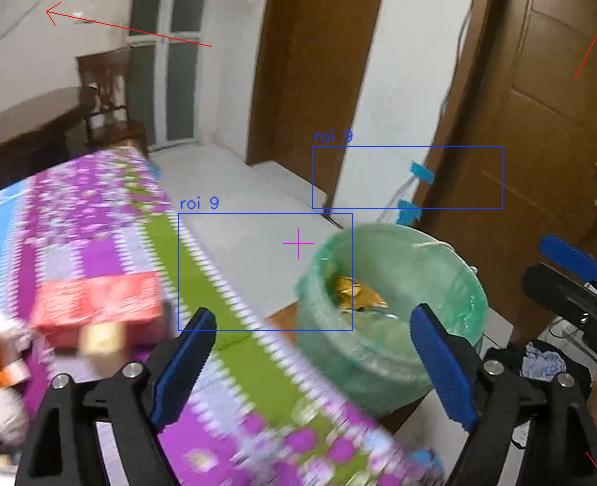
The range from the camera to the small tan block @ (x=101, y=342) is 14.4 centimeters.
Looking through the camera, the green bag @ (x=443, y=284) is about 39.4 centimeters away.
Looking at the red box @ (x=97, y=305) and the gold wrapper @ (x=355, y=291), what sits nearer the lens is the red box.
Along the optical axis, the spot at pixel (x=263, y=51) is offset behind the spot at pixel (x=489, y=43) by 78.3 centimeters.
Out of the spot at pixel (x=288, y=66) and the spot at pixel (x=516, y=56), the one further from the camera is the spot at pixel (x=288, y=66).
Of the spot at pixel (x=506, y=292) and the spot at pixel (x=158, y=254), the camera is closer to the spot at pixel (x=158, y=254).
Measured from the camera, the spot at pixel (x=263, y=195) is 178.7 centimeters away.
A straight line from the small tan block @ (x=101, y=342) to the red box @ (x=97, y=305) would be 4.5 centimeters long.
